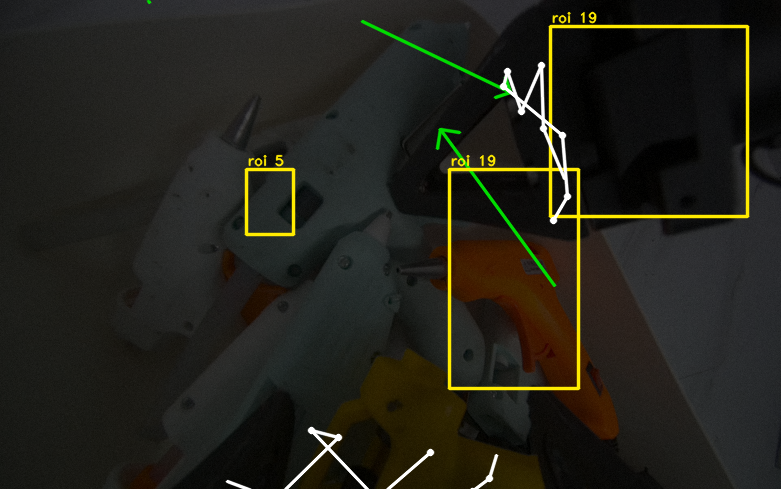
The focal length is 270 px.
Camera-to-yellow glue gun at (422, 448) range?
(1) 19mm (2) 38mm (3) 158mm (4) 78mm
(4) 78mm
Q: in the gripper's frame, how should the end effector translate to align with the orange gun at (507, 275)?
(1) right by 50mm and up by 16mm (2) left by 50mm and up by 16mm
(1) right by 50mm and up by 16mm
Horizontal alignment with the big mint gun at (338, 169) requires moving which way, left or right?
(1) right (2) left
(2) left
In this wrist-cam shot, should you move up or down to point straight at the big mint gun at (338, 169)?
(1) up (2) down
(1) up
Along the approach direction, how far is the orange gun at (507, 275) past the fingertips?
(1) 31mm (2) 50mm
(2) 50mm
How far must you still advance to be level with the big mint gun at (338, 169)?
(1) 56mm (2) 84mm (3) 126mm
(1) 56mm
